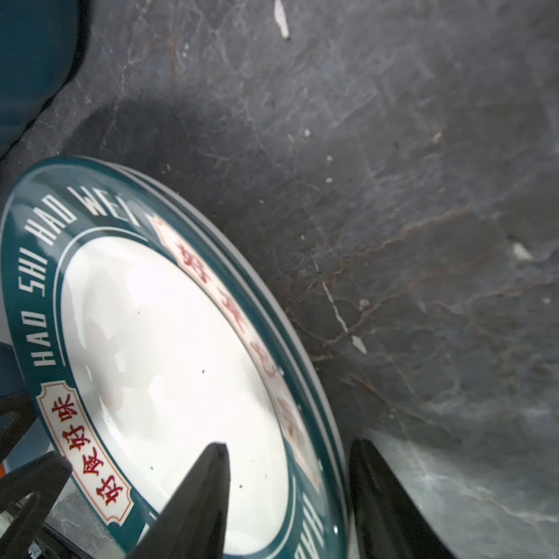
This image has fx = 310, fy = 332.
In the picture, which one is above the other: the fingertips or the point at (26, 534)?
the fingertips
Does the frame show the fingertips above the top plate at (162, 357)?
no
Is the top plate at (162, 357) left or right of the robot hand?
left
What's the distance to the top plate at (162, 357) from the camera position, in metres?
about 0.139m
